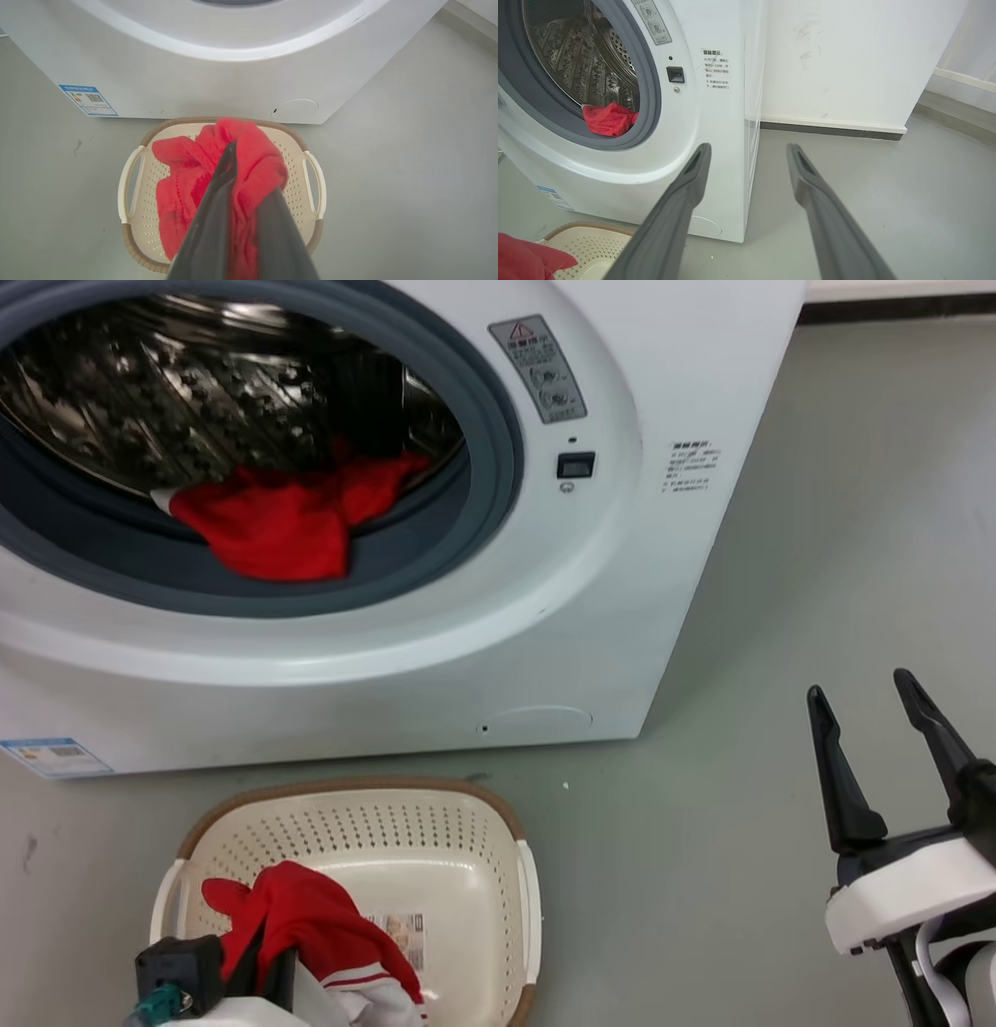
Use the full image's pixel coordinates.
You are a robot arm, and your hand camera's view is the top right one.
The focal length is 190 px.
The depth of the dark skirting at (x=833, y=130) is 93.9 cm.
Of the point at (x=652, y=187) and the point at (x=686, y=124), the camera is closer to the point at (x=686, y=124).
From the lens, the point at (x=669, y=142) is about 35.7 cm away.
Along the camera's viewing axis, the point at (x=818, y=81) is 81.6 cm out.
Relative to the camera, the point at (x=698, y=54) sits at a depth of 22.9 cm.
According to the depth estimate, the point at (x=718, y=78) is 24.5 cm from the camera.
